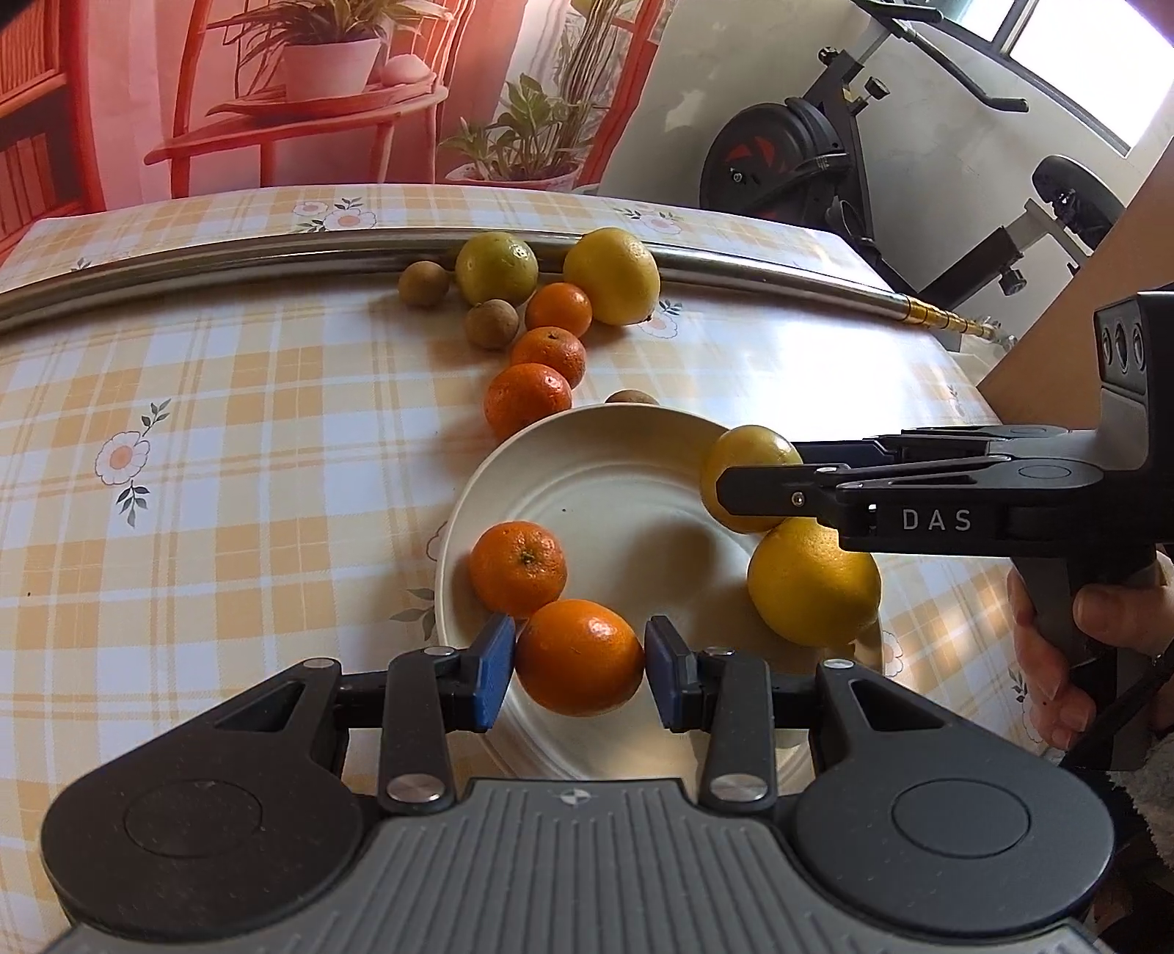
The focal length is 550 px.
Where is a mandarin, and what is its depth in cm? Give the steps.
Position in the image: (577, 657)
Endpoints: (579, 599), (579, 715)
Size in the image = 715 − 599 = 116 px
Actual size ≈ 3.0 cm
Depth = focal length × actual size ÷ size in the image = 550 × 3.0 ÷ 116 = 14.2 cm
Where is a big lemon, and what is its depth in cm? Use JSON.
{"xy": [609, 263], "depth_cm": 29.1}
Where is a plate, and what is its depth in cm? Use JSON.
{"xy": [609, 478], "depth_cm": 25.2}
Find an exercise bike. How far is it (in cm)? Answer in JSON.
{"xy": [789, 160], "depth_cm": 103.1}
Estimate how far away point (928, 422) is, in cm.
39.1
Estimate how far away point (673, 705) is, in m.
0.100
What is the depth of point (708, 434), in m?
0.262
